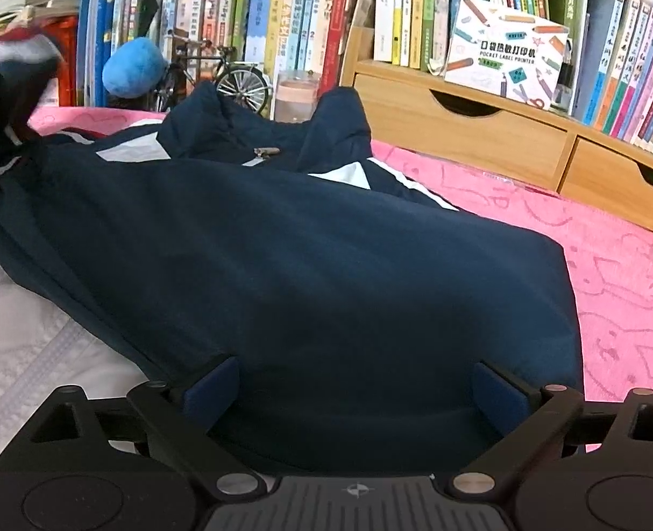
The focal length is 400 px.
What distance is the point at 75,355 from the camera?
0.469ft

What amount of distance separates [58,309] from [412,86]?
354 mm

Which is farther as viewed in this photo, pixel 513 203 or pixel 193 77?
pixel 193 77

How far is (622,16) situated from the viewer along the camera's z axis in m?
0.275

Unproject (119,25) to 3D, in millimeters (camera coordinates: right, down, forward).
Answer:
(-262, -295, 387)

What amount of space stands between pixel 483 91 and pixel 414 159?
0.101 m

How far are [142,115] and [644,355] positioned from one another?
52.6 cm

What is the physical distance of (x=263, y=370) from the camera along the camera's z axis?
131 millimetres

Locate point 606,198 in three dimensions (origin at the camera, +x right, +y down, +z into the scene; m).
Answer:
(0.299, -0.074, 0.354)

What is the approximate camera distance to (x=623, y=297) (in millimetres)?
239

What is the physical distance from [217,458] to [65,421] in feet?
0.135

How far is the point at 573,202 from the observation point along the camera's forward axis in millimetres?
362

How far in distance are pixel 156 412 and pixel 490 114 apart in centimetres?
39.4

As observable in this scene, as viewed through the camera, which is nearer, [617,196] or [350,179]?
[350,179]

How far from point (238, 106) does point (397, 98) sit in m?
0.158

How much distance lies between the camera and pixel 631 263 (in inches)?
11.06

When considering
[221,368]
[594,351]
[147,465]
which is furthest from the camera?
[594,351]

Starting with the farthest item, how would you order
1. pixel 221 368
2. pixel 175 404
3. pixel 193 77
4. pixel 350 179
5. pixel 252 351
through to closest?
pixel 193 77 > pixel 350 179 > pixel 252 351 > pixel 221 368 > pixel 175 404

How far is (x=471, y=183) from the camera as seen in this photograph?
1.154 feet

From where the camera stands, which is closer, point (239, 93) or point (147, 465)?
point (147, 465)

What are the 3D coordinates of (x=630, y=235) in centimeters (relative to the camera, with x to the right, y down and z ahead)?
(30.7, -3.2, 32.5)

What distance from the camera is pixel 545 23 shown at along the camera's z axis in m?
0.297

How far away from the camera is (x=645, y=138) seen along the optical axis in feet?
1.131
